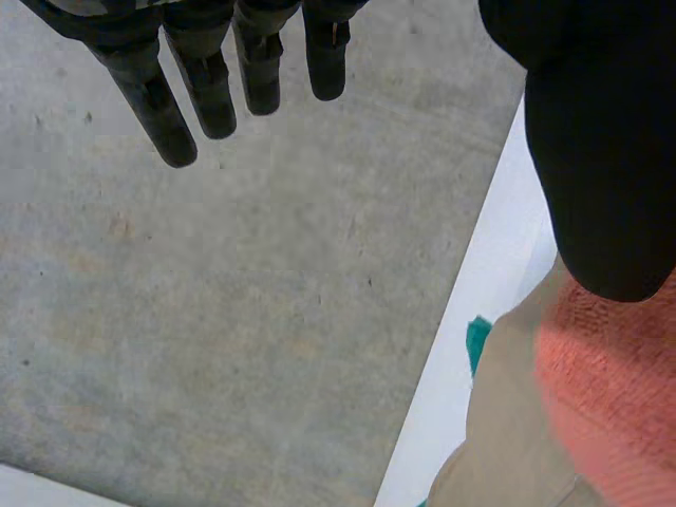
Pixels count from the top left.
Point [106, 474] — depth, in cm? 51.6 centimetres
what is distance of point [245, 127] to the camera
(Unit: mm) 501 millimetres
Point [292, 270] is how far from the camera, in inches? 20.1 inches
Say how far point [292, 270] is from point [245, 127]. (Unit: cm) 18.3 centimetres
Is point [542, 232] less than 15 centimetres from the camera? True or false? False
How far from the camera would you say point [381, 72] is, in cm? 50.3 centimetres
